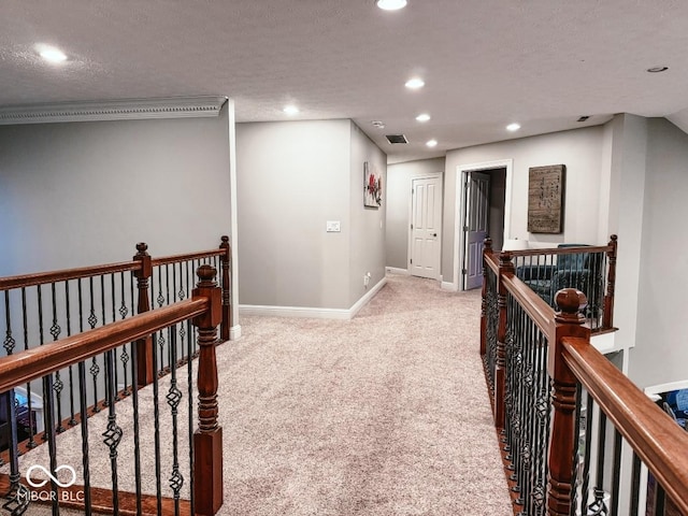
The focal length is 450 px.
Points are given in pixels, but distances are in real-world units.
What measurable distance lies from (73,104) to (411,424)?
4423 mm

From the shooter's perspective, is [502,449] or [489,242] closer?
[502,449]

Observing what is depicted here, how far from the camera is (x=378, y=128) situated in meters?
5.83

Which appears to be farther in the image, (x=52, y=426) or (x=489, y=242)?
(x=489, y=242)

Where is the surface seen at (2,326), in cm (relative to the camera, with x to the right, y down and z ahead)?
(-397, 79, 525)

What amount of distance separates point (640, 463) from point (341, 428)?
2.05 metres

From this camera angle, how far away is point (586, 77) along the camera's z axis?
3.64 m

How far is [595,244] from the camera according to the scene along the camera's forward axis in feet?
18.7

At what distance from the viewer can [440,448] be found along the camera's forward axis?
2.39 metres

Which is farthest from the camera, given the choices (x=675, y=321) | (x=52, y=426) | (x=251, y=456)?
(x=675, y=321)

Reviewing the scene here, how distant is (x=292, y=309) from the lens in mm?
5508

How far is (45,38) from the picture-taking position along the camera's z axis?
2.88m

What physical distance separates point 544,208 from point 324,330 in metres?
3.60

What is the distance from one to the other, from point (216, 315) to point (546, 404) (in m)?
1.19

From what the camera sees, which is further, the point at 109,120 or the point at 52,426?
the point at 109,120

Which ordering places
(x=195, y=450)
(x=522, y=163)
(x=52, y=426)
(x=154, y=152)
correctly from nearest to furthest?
(x=52, y=426), (x=195, y=450), (x=154, y=152), (x=522, y=163)

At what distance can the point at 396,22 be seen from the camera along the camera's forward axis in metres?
2.63

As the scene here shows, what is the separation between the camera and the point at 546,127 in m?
5.82

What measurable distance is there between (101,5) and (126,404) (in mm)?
2374

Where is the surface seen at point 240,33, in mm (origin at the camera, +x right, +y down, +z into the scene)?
(-648, -1400, 2820)

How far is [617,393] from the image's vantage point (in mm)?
803

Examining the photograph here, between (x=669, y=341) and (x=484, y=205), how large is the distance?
140 inches

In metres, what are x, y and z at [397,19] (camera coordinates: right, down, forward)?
(0.31, -1.38, 2.61)
